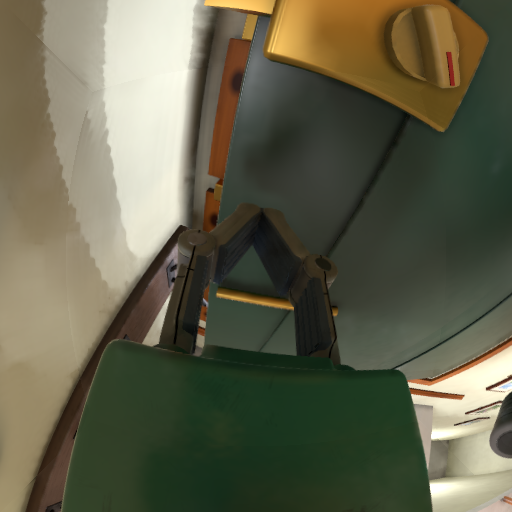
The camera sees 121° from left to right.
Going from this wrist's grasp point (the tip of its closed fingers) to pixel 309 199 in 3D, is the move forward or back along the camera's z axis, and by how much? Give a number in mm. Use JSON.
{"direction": "forward", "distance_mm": 41}

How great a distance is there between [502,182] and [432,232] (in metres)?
0.082

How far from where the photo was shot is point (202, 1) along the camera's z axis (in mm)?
148

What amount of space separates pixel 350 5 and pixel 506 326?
0.671 metres

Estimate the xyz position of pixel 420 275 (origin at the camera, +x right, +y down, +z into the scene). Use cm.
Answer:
(17.2, 2.0, 21.3)

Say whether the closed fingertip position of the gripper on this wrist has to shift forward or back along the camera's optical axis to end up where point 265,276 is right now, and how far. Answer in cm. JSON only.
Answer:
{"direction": "forward", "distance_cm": 11.5}

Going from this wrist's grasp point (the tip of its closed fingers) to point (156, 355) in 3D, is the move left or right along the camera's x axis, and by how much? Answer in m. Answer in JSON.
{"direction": "left", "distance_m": 0.019}

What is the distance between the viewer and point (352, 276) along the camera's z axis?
0.727 feet

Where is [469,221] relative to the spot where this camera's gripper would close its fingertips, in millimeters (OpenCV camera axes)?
(187, -18, 27)

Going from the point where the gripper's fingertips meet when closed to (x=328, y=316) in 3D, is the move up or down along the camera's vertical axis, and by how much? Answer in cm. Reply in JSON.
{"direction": "down", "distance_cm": 3.3}

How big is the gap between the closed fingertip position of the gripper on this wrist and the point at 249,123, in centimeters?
6.6

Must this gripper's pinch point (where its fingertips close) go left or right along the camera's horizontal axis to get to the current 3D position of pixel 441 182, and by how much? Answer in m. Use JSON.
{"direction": "right", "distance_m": 0.133}

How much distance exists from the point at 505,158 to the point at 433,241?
101 mm

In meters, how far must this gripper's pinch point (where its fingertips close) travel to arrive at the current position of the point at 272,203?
0.055

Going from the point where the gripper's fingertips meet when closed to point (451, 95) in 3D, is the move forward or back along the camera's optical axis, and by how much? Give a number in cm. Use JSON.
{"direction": "back", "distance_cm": 5.5}

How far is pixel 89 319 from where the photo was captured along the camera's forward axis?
0.211 metres

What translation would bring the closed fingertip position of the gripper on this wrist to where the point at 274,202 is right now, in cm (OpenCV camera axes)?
(1.3, -2.6, 4.6)

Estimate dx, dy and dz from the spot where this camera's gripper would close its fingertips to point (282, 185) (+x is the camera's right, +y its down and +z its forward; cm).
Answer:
(1.8, -3.6, 3.5)

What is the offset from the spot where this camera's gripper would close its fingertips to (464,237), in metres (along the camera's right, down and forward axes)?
(0.194, -0.005, 0.041)

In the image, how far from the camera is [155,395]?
0.034 metres
